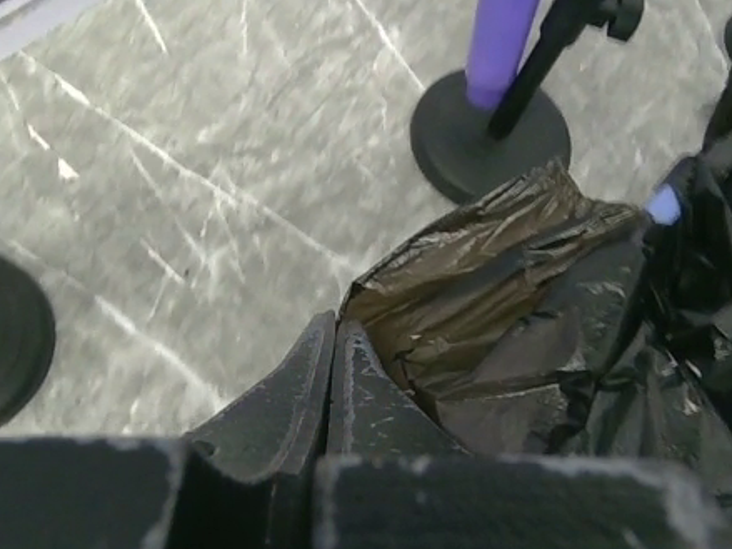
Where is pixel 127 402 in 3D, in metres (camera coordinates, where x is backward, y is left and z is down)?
(-0.365, 0.133, 0.071)

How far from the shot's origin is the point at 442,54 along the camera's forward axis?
484 mm

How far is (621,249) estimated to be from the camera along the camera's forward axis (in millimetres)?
145

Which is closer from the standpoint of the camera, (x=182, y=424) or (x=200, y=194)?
(x=182, y=424)

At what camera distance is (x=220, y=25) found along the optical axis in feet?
1.508

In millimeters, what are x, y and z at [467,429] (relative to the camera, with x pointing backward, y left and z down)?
(-136, -21, 32)

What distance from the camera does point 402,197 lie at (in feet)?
1.435

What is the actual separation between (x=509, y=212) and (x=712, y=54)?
0.495m

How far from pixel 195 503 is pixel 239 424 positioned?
1.85 inches

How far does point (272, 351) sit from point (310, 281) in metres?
0.050

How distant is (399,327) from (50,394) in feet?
0.954

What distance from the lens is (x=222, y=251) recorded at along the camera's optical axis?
40.4 cm

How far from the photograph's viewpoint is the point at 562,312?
13.9 cm

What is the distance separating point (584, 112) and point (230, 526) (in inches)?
19.49

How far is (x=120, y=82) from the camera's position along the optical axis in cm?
43.1

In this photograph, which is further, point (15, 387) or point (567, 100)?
point (567, 100)

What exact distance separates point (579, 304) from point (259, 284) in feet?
0.930

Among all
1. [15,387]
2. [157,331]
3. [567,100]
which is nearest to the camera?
[15,387]

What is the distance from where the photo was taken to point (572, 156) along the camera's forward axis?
47.2 cm

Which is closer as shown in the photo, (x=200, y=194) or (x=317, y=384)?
(x=317, y=384)

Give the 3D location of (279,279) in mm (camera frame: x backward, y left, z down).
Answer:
(-404, 53, 3)

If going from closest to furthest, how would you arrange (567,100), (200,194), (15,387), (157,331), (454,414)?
(454,414), (15,387), (157,331), (200,194), (567,100)

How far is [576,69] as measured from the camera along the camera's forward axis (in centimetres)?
50.1
